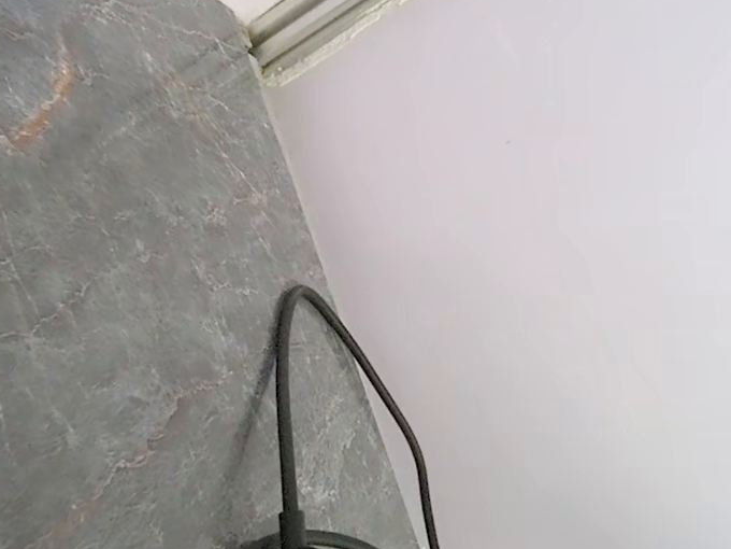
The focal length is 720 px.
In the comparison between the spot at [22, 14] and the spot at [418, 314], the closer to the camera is the spot at [22, 14].
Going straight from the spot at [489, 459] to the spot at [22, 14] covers 40.4 cm.
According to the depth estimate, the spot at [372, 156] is 59.0 cm from the camera.
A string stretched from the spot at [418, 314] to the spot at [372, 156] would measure 12.3 cm.
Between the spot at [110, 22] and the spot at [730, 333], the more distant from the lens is the spot at [730, 333].
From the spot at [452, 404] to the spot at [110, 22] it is 33.8 cm.
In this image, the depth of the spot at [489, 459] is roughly 53.9 cm.
